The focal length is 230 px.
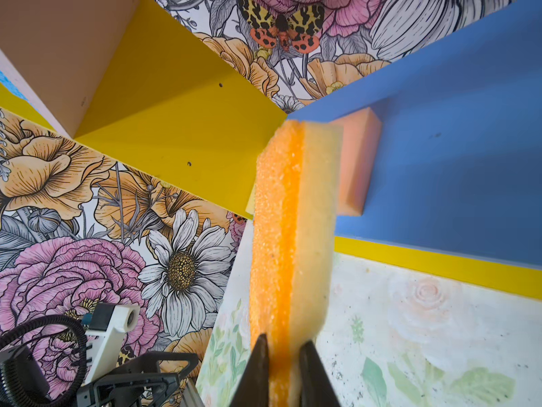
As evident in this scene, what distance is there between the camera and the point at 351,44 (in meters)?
0.410

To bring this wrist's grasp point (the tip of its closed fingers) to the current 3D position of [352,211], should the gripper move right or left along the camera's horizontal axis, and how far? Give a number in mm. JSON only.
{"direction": "right", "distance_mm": 76}

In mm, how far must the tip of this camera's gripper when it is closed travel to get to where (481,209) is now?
159

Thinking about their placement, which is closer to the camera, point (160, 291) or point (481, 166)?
point (481, 166)

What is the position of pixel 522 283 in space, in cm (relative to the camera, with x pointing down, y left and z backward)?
(7.1, -24.4, -20.3)

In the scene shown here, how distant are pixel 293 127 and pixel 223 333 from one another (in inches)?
25.71

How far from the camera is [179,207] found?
674 mm

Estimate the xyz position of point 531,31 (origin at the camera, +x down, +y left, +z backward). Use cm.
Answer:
(-11.8, -19.1, -16.4)

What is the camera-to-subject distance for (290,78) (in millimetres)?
531

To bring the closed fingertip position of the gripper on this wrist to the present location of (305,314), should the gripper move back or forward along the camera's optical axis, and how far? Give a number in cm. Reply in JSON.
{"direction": "back", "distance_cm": 2.1}

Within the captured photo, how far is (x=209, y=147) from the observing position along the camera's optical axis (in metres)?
0.360

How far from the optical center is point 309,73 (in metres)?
0.499

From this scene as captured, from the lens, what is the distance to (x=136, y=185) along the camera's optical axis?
2.031ft

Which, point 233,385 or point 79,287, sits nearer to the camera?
point 233,385

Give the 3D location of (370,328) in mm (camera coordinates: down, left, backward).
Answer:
(167, -142, -309)

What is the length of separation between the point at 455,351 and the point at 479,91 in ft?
0.798

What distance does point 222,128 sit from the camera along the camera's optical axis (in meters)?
0.371

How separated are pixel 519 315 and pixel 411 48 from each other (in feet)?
1.257

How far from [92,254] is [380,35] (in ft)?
2.411

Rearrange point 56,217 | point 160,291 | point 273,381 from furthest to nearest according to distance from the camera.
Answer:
point 160,291
point 56,217
point 273,381

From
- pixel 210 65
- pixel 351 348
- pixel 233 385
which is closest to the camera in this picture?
pixel 351 348

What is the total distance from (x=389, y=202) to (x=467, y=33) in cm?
15.9

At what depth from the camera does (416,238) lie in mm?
174

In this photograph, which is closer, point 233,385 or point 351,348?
point 351,348

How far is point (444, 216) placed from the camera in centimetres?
16.4

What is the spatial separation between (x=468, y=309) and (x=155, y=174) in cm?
41.2

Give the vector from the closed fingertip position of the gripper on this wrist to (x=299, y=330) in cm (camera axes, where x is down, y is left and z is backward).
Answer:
(-1.7, -0.5, 2.1)
